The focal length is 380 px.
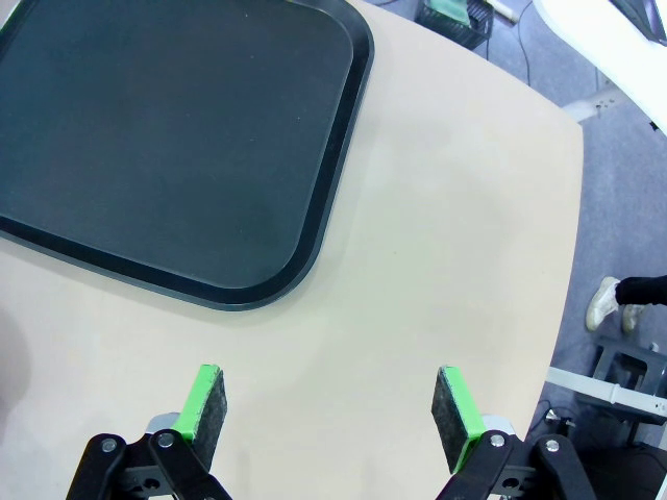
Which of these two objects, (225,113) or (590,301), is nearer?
(225,113)

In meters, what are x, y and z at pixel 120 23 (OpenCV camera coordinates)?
(-0.177, -0.194, 0.229)

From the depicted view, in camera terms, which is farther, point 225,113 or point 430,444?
point 430,444

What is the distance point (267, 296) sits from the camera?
0.246 metres

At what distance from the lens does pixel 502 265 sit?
0.307 m

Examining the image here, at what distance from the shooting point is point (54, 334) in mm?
219

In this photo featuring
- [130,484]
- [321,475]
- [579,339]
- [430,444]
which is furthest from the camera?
[579,339]

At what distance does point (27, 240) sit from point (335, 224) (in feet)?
0.759

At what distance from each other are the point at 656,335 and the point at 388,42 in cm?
223.0

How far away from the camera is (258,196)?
10.06 inches

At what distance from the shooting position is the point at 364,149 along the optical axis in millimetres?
278

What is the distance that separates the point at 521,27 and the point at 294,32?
1.666 meters

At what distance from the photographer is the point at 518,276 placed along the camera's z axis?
12.24 inches

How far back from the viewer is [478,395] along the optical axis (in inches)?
11.78

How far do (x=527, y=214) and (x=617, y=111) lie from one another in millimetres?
1892

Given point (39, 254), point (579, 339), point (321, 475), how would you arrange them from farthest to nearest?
point (579, 339)
point (321, 475)
point (39, 254)

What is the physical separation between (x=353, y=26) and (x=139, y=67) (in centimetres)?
17.6

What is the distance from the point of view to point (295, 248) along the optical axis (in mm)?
260

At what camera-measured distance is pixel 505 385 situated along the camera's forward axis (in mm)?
307

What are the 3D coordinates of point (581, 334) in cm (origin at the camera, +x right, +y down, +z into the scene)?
(106.0, 33.2, 135.7)

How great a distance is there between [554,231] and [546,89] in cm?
146.8

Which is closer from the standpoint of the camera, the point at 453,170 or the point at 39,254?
the point at 39,254

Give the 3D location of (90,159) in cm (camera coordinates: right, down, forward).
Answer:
(-17.9, -7.2, 22.6)
